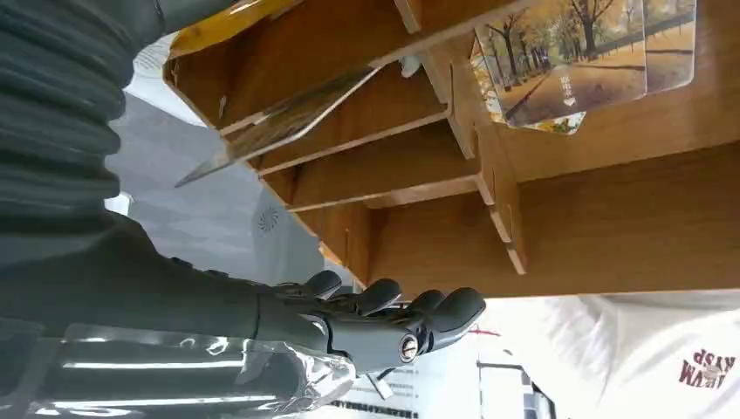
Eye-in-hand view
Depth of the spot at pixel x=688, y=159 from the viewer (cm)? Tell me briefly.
16.9 cm, roughly.

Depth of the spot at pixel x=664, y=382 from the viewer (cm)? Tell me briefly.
56.0 cm, roughly.

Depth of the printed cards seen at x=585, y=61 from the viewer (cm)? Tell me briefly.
14.6 cm, roughly.

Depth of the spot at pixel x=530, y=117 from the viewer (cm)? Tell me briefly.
17.3 cm, roughly.

